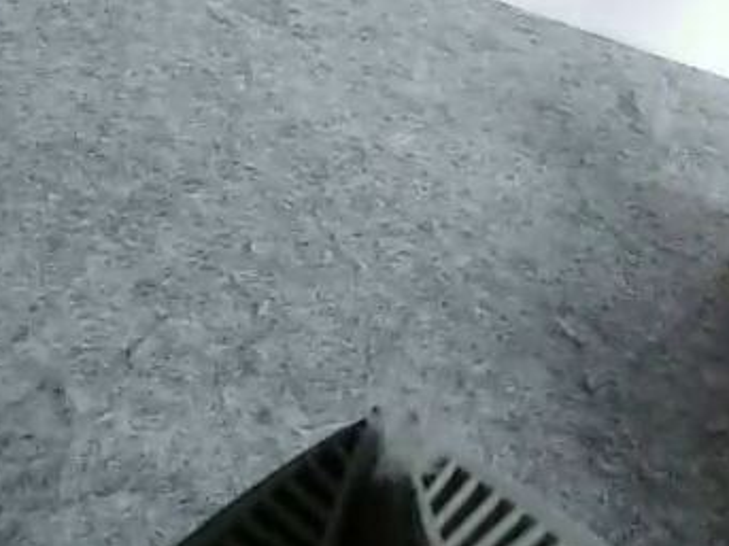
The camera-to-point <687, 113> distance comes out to 16.1 in.
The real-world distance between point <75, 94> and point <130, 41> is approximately 1.4 in.
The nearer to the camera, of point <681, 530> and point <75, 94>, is point <681, 530>.
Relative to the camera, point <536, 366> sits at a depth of 11.1 in.
